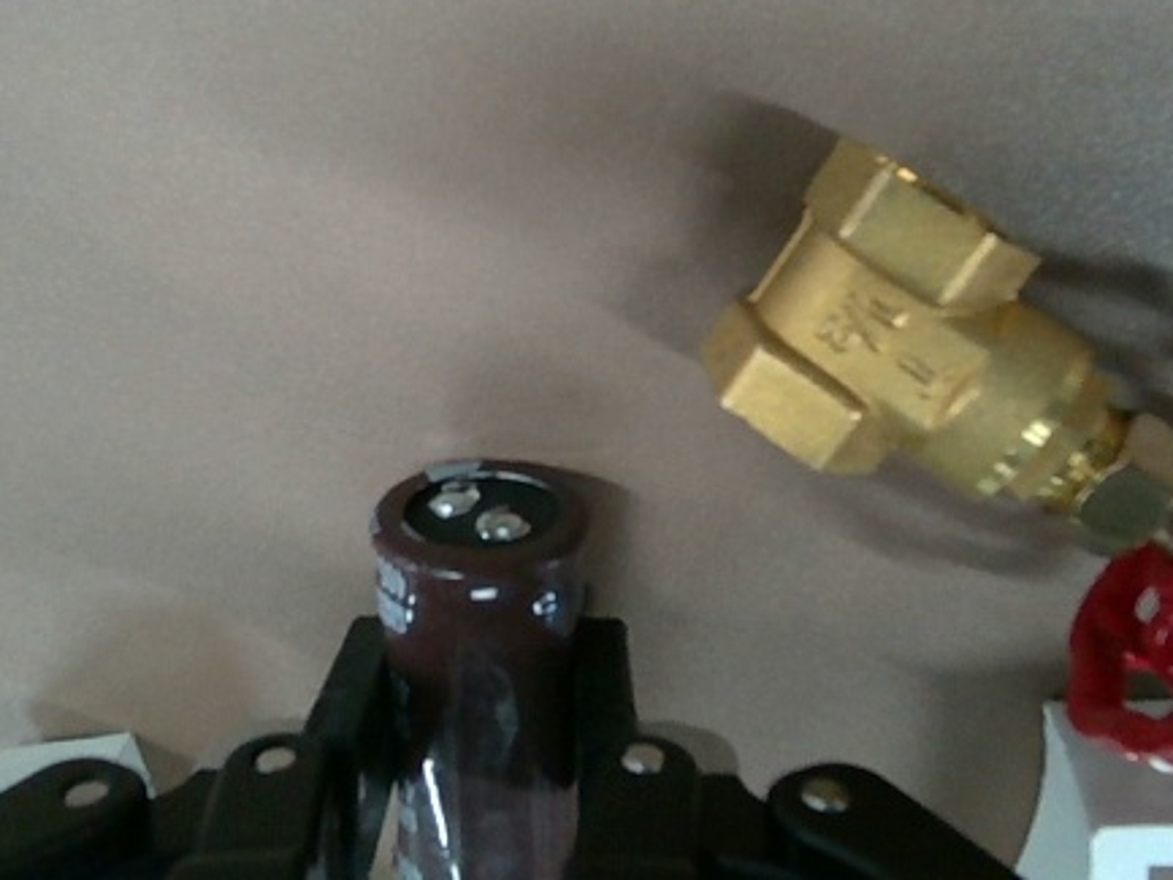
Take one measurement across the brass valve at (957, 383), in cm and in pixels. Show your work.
Physical span ≈ 5.2 cm
Edge pixels: (776, 261), (1164, 523)
Span in pixels = √((1164 - 776)² + (523 - 261)²) = 468 px
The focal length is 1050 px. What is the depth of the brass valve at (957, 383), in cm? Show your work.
Distance = focal length × physical span / span in pixels = 1050 × 5.2 / 468 = 11.7 cm
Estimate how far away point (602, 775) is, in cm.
11.5
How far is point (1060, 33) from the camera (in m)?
0.13
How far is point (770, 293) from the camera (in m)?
0.13
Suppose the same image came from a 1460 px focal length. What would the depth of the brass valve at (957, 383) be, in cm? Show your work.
Distance = focal length × physical span / span in pixels = 1460 × 5.2 / 468 = 16.2 cm
